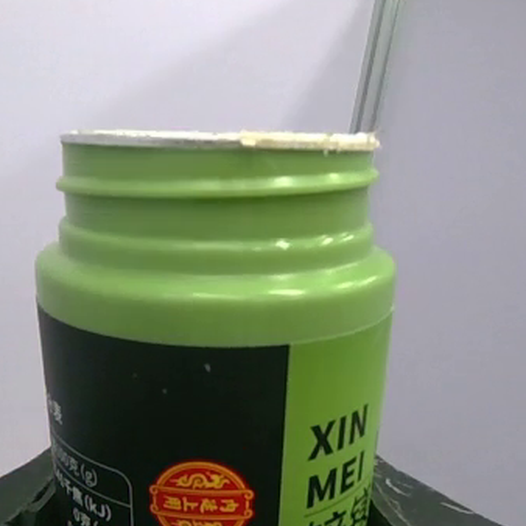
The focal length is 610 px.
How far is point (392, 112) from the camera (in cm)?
84.8
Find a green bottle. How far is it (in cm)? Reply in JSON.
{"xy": [215, 280], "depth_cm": 6.8}
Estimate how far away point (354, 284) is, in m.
0.072
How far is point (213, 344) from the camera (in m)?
0.067
